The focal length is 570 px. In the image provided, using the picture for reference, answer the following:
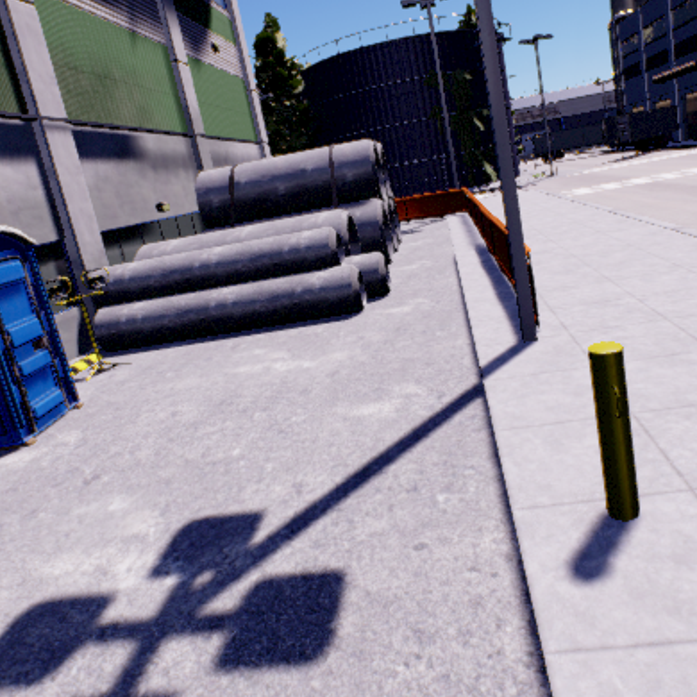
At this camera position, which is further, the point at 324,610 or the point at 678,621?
the point at 324,610

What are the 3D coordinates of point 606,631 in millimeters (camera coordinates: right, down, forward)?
(1370, 1472, 3118)

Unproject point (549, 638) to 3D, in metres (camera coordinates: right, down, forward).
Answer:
(1.08, 1.52, 3.16)

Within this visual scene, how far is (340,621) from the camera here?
12.6 ft

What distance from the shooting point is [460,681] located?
10.6 feet

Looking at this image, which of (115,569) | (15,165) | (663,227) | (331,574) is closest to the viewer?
(331,574)

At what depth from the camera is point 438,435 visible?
592cm

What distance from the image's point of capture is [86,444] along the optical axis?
7.81m

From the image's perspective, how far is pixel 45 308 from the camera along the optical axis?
8949mm

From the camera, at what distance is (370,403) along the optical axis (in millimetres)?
7097

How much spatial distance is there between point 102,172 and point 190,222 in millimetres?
4855

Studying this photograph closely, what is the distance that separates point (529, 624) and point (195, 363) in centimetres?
810

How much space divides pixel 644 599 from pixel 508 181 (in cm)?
510

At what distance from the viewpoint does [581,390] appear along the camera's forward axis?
585 centimetres

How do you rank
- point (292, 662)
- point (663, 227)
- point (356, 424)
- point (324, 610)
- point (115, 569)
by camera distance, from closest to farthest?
point (292, 662)
point (324, 610)
point (115, 569)
point (356, 424)
point (663, 227)

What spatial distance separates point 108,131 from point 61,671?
13.9 m

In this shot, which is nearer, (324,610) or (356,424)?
(324,610)

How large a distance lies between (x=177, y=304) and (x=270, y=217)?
6.24m

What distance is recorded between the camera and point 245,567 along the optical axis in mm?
4595

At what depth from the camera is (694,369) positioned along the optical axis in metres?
5.75

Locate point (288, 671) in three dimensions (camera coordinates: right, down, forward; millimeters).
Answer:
(-334, 1846, 3580)

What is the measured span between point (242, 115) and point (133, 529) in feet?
76.6

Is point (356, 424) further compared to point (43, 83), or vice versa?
point (43, 83)
